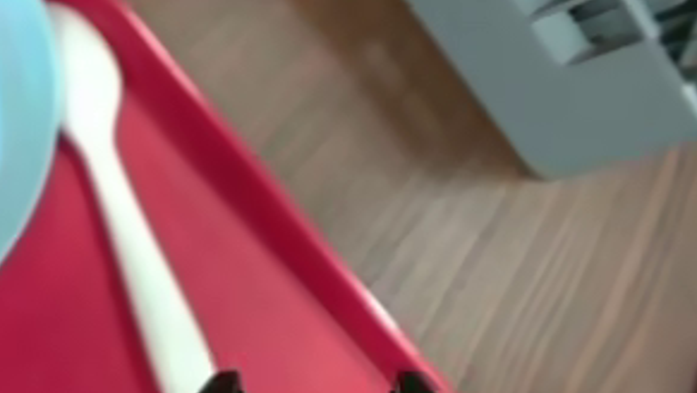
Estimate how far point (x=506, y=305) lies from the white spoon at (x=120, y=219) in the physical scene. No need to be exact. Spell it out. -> twenty-one centimetres
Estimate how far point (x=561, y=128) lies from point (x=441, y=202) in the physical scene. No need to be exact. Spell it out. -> eight centimetres
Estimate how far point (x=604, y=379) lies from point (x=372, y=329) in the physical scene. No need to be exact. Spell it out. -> eighteen centimetres
